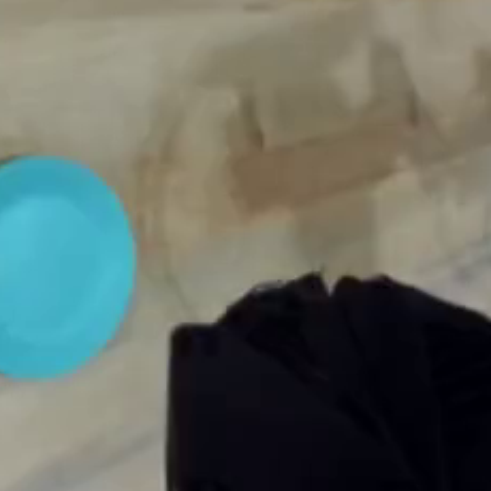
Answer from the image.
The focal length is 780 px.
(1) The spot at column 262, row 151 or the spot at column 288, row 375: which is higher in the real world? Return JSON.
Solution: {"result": "spot at column 288, row 375"}
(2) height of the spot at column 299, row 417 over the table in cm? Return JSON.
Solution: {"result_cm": 27.8}
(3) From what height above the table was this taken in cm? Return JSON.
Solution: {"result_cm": 35.1}
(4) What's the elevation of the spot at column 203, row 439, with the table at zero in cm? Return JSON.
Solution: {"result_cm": 27.1}
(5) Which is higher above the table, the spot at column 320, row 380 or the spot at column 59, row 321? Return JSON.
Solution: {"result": "spot at column 320, row 380"}
